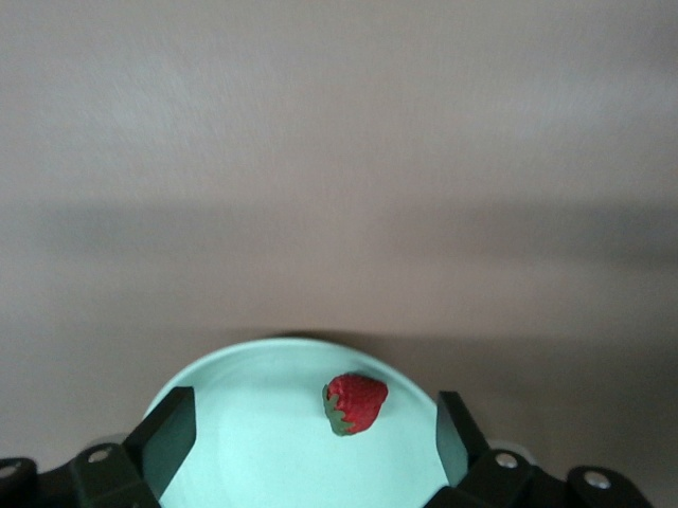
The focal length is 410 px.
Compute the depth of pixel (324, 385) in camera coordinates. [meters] The camera is 0.235 meters from pixel (324, 385).
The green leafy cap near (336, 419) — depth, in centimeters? 21.1 centimeters from the camera.
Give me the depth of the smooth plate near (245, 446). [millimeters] Approximately 256 millimeters.
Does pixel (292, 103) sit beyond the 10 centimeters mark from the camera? Yep.
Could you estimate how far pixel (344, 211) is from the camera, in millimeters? Looks like 219 millimeters.
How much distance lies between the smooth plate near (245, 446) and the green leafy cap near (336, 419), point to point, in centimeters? About 8.1 centimeters apart.
